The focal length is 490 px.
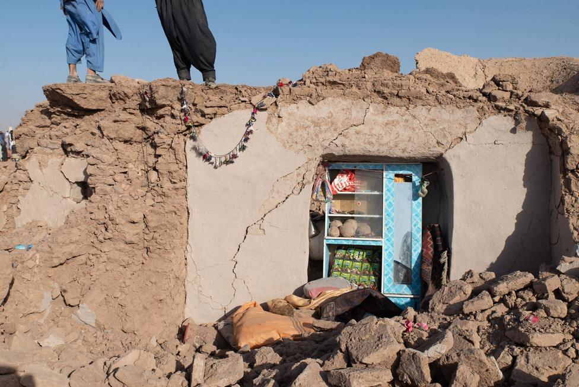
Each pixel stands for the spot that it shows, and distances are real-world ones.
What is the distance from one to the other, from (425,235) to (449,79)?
59.6 inches

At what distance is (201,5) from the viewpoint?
513 cm

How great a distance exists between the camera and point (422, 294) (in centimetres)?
484

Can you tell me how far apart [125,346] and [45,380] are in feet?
3.86

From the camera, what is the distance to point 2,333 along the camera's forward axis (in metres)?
3.88

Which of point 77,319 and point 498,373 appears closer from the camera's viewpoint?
point 498,373

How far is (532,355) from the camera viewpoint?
9.50 feet

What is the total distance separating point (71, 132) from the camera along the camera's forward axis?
4.79m

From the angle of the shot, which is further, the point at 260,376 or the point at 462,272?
the point at 462,272

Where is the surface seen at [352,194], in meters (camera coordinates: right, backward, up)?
(0.65, -5.07, -0.01)

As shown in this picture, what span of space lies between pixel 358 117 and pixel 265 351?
7.44 feet

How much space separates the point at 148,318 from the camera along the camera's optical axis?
457 centimetres

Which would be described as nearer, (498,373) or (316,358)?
(498,373)

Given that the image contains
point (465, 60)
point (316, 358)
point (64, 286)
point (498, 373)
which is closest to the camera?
point (498, 373)

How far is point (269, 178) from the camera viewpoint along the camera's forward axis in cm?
475

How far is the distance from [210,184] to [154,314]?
133 cm

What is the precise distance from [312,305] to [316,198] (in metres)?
1.13

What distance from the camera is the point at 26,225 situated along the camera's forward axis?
180 inches

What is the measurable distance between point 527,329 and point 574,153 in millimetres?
1758

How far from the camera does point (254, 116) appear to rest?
15.5ft

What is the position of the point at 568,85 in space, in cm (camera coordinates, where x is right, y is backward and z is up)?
(262, -465, 101)

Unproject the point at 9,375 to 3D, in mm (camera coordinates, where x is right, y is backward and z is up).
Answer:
(-1832, -3238, -1191)

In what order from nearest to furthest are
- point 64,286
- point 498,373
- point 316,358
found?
point 498,373 → point 316,358 → point 64,286
